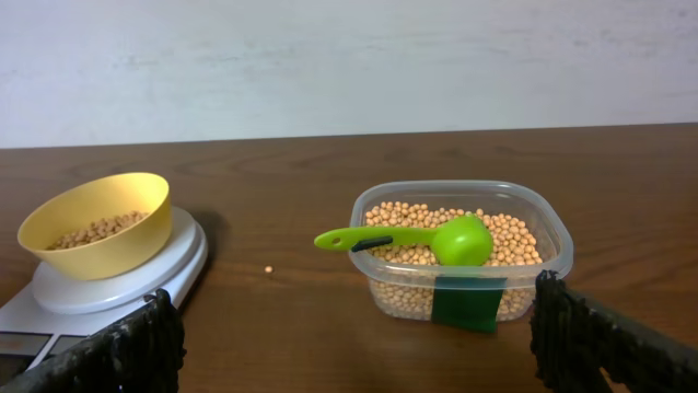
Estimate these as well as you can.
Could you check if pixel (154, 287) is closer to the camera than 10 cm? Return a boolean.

False

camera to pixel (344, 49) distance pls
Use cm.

54.3 cm.

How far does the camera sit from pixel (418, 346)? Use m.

0.270 m.

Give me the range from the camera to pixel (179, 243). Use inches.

13.2 in.

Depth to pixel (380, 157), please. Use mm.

538 mm.

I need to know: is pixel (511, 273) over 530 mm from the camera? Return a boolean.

False

